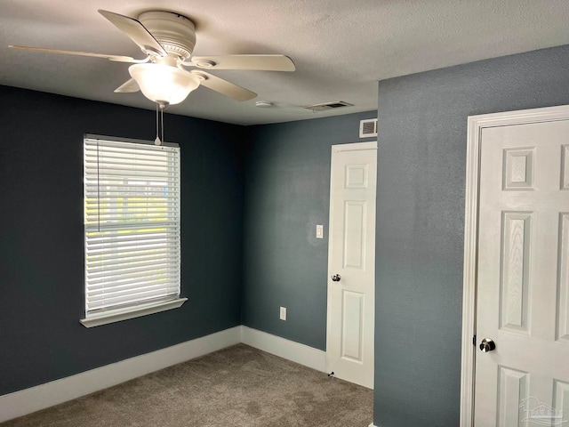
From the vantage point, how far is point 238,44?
209cm

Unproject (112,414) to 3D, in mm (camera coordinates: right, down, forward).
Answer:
(-1264, 1473, 3201)

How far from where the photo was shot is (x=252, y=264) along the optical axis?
4680 mm

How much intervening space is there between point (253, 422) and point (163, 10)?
271 centimetres

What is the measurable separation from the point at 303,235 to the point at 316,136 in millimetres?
948

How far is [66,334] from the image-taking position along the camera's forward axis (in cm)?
340

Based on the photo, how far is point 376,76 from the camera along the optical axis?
262 centimetres

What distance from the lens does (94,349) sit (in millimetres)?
3568

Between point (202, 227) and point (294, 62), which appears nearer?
point (294, 62)

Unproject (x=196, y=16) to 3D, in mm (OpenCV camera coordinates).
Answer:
(-353, -794, 1757)

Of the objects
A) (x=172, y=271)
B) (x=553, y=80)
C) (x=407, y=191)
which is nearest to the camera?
(x=553, y=80)

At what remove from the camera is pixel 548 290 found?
2.14 m

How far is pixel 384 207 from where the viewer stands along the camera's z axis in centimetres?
274

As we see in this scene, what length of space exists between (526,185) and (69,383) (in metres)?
3.46

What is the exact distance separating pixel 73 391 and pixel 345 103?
10.2ft

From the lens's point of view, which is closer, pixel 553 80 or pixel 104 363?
pixel 553 80

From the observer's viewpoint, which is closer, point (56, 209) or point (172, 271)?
point (56, 209)

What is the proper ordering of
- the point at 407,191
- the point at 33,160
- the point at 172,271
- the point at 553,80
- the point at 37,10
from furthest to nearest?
the point at 172,271, the point at 33,160, the point at 407,191, the point at 553,80, the point at 37,10

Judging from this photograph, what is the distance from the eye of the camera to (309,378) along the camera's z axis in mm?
3875

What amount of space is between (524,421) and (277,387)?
199cm

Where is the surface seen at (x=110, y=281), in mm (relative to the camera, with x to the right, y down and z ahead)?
(-1448, 567, 3629)

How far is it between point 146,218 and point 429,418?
2.71m

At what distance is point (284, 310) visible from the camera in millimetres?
4371
